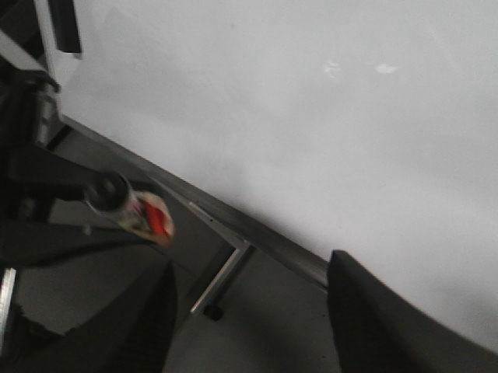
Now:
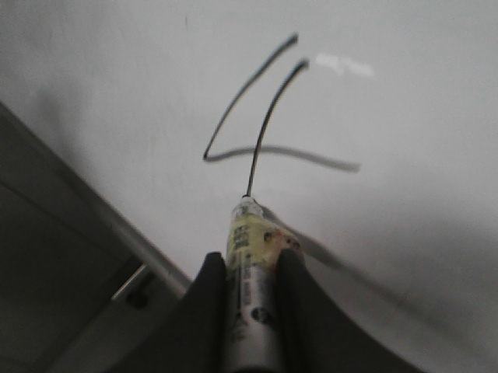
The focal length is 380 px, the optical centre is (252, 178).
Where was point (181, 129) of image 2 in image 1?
[244, 110]
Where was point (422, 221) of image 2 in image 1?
[400, 120]
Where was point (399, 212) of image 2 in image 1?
[386, 120]
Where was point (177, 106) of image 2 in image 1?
[239, 95]
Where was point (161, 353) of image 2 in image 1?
on the gripper
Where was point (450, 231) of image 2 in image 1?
[415, 122]
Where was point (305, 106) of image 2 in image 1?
[322, 69]
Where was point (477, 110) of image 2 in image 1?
[415, 44]
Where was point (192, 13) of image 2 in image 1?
[243, 29]
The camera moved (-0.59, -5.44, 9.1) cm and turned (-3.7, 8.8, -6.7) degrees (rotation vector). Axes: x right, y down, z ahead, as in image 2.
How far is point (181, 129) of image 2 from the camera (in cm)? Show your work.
Match in image 1: (244, 110)
Lens distortion: small
Without the rotation = (244, 110) rotated by (3.7, -8.8, 6.7) degrees = (194, 79)
Shift in y = 79 − 129 = -50 px
Pixels from centre = 79 − 178 = -99 px
Depth = (focal length × move down − pixels from centre × move ahead) ÷ shift = (380 × (-5.44) − (-99) × 9.1) ÷ (-50) = (-2067.2 − (-900.9)) ÷ (-50) = -1166.3 ÷ (-50) = 23.3 cm
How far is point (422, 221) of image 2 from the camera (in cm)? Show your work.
Match in image 1: (400, 120)
Lens distortion: small
Without the rotation = (400, 120) rotated by (3.7, -8.8, 6.7) degrees = (344, 112)
Shift in y = 112 − 221 = -109 px
Pixels from centre = 112 − 178 = -66 px
Depth = (focal length × move down − pixels from centre × move ahead) ÷ shift = (380 × (-5.44) − (-66) × 9.1) ÷ (-109) = (-2067.2 − (-600.6)) ÷ (-109) = -1466.6 ÷ (-109) = 13.5 cm
